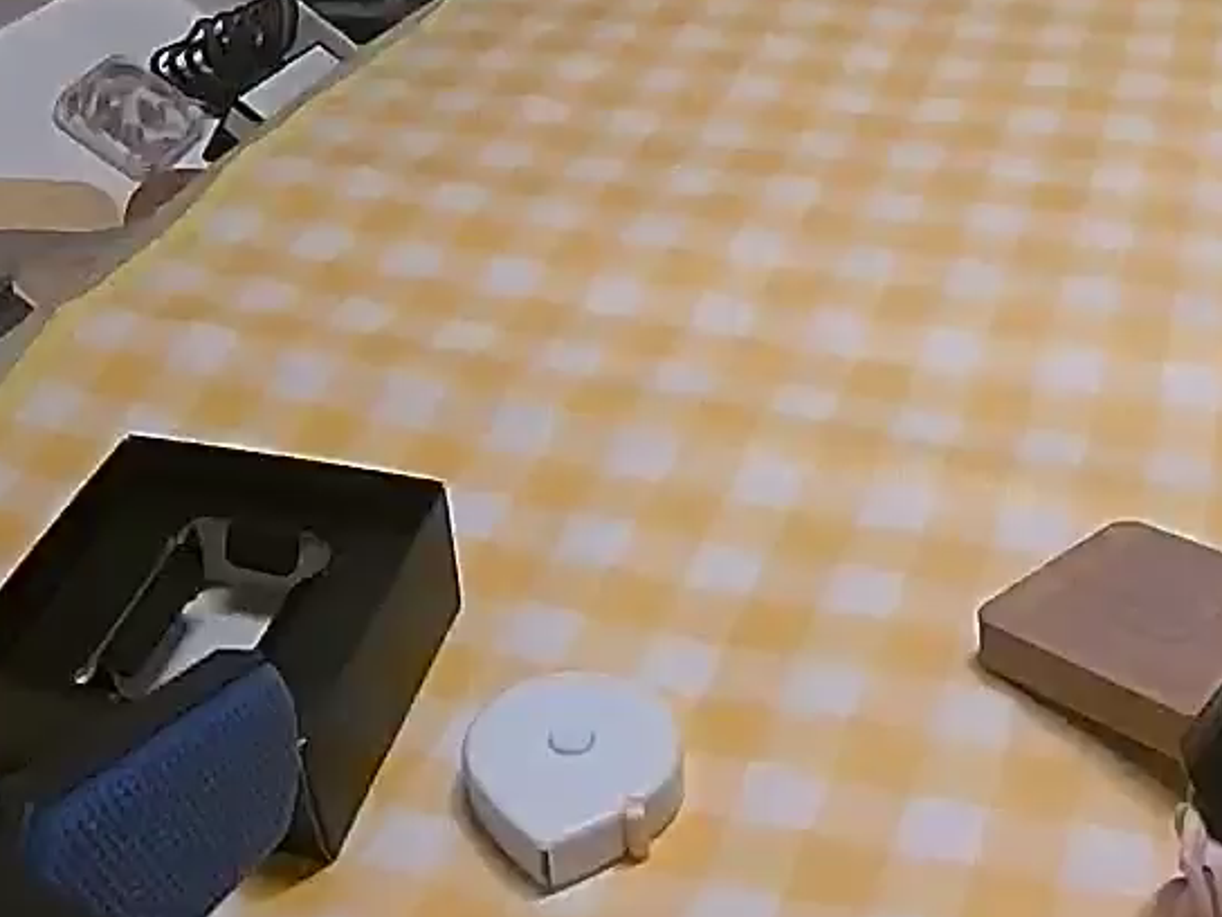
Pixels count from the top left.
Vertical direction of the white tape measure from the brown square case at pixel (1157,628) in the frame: down
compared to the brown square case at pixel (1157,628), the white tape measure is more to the left in this shot.
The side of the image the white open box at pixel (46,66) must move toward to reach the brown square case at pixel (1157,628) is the right.
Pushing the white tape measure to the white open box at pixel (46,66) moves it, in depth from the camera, farther
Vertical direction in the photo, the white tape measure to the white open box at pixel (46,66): up.
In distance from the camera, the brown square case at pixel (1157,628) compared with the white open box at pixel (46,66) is closer.
